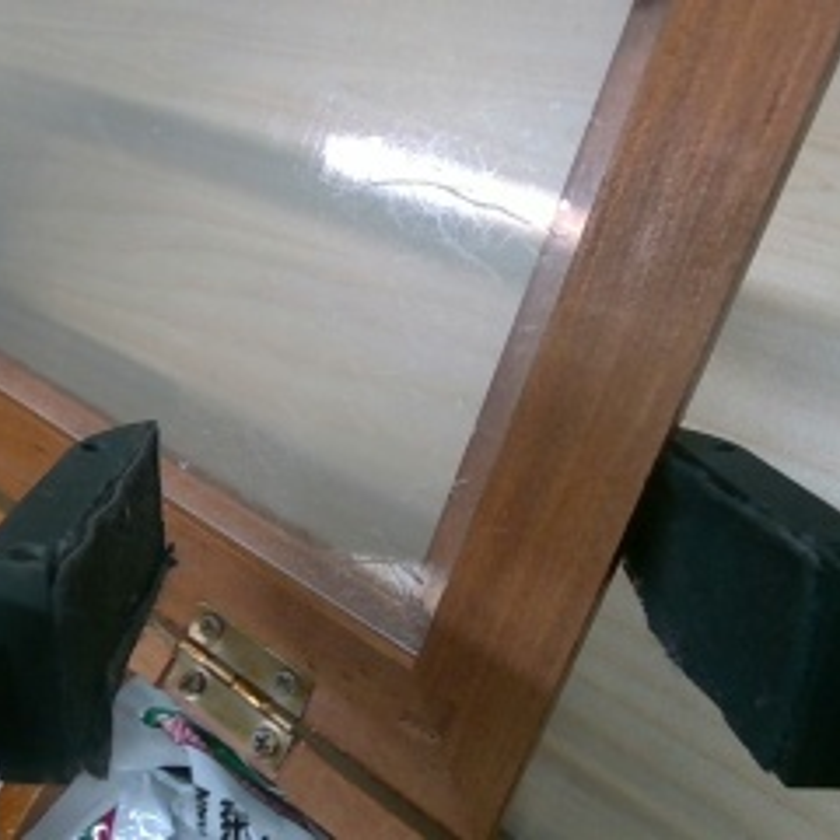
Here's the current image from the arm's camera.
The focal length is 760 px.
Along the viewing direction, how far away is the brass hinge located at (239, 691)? I'd say 12 cm.
